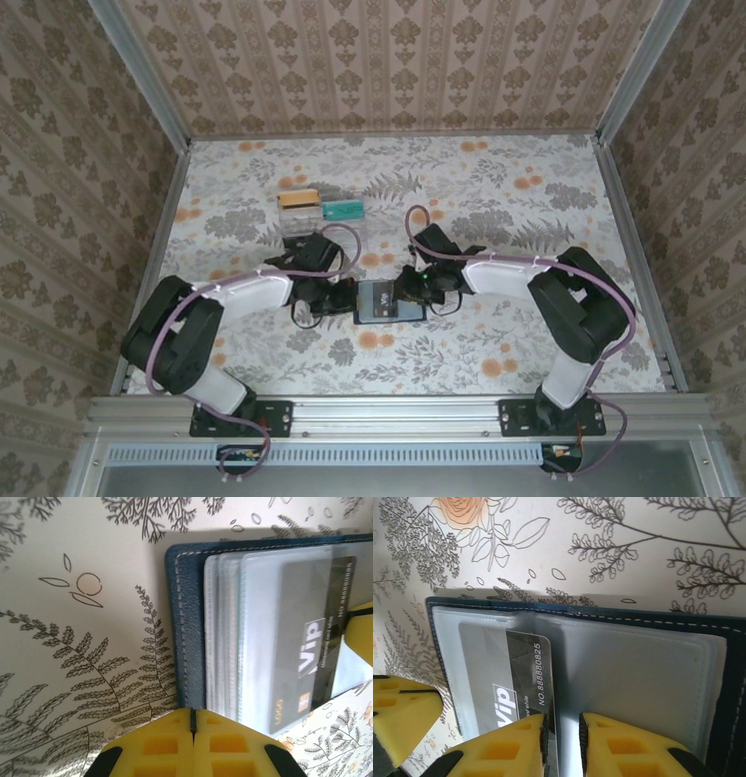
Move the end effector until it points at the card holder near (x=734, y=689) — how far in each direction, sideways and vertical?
1.9 inches right; 1.2 inches up

